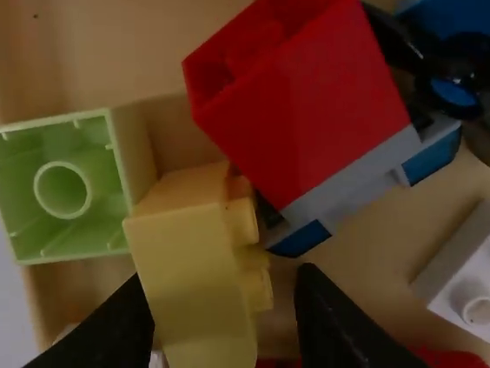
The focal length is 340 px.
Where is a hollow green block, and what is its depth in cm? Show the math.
Position in the image: (62, 190)
Opposite edges: (57, 116), (81, 258)
Size in pixels = sqrt((81 - 57)**2 + (258 - 116)**2) = 144 px
Physical size ~ 3.2 cm
Depth = focal length * physical size / size in pixels = 340 * 3.2 / 144 = 7.6 cm
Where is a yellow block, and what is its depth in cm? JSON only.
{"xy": [191, 272], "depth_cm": 6.7}
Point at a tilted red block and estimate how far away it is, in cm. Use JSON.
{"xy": [314, 97], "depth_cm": 5.9}
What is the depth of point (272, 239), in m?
0.078
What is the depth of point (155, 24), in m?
0.087
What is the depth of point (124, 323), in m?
0.067
